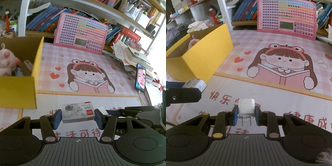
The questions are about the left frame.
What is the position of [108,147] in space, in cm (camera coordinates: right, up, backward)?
(1.7, -4.1, -4.9)

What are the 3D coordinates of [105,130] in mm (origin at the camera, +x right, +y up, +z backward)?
(19, -38, -70)

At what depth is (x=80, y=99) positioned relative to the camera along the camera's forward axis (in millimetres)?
302

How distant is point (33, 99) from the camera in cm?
19.5

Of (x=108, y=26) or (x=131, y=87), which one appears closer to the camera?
(x=131, y=87)

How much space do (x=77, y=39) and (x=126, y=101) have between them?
0.436m

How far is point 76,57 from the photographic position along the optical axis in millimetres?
486

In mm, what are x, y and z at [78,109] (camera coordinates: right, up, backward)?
(-7, -39, -138)

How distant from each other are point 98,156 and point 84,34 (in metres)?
0.597

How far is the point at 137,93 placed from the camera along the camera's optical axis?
45.4 centimetres

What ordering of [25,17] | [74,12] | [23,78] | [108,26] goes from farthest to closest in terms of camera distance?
[108,26], [74,12], [25,17], [23,78]

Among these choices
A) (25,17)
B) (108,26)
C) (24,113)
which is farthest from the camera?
(108,26)

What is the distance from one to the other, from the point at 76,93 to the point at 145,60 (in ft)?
1.770

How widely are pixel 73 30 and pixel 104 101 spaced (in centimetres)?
43.7

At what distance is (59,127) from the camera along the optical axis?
8.50 inches

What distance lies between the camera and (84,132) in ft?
0.750

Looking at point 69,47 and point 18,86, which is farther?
point 69,47

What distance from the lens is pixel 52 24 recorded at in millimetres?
514

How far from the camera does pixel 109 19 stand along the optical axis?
2.011 ft

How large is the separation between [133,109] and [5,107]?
0.333 meters

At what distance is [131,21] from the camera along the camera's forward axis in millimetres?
488

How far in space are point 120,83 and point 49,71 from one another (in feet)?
1.100
